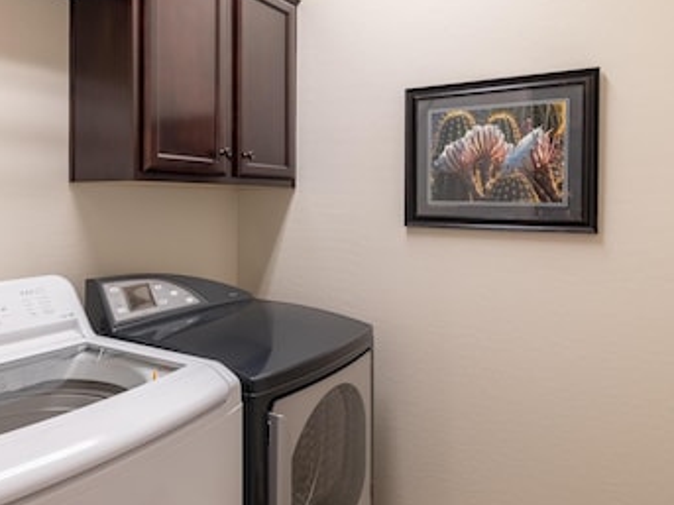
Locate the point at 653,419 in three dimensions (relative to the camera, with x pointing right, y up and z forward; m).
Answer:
(0.91, -0.48, 1.72)

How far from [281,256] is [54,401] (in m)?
1.21

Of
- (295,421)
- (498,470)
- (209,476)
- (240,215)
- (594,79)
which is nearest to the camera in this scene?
(209,476)

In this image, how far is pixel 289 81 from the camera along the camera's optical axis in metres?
2.09

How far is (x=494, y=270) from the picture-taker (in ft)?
6.14

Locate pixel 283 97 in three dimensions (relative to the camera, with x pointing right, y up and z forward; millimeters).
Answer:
(-227, 639, 2062)

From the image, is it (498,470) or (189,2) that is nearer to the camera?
(189,2)

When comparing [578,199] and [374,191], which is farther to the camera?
[374,191]

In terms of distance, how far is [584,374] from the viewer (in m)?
1.79

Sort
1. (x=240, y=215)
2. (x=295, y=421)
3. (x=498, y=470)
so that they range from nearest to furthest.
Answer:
(x=295, y=421) < (x=498, y=470) < (x=240, y=215)

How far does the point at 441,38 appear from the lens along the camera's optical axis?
1865 millimetres

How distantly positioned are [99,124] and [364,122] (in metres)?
0.99

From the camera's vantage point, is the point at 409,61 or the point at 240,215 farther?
the point at 240,215

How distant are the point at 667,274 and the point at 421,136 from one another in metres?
0.84

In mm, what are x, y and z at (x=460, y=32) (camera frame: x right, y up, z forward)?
(422, 779, 1831)

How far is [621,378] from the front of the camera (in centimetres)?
174

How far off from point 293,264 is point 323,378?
2.60 feet

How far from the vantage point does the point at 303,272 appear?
220 cm

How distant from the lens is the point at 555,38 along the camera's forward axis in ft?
5.60

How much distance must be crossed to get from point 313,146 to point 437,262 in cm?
68

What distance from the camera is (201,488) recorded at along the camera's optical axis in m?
1.13

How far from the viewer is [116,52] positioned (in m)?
1.47

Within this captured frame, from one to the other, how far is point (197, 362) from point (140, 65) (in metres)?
0.87
